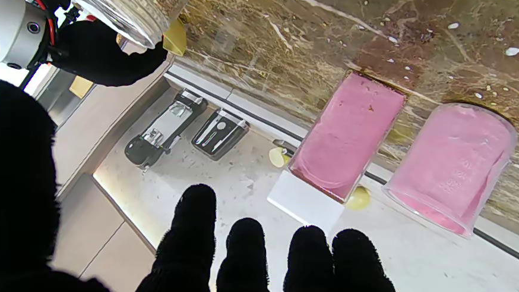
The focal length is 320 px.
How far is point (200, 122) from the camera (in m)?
0.741
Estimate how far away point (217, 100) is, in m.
0.735
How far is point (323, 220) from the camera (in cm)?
25.9
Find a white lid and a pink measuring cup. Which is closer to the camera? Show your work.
White lid: at (305, 200), depth ≈ 26.3 cm
Pink measuring cup: at (451, 164), depth ≈ 21.4 cm
Compare the depths: 21.4 < 26.3
Answer: pink measuring cup
